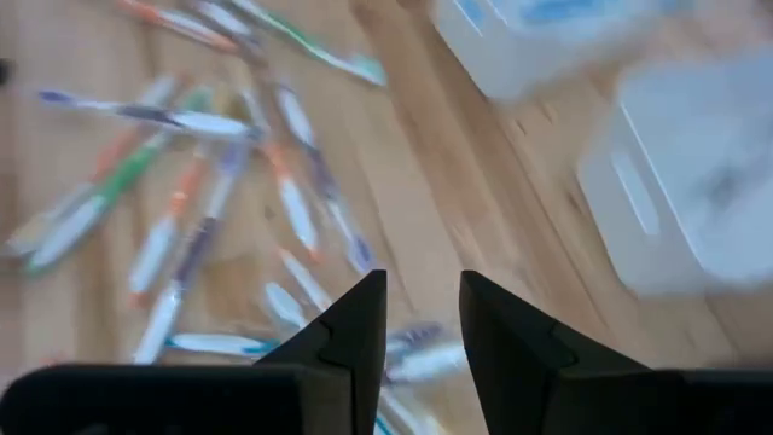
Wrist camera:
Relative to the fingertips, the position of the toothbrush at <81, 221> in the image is higher.
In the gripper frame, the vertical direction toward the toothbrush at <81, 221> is down.
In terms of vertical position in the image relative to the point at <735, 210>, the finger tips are further down.
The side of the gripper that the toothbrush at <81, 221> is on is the left.
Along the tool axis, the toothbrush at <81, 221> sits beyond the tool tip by 17 centimeters.
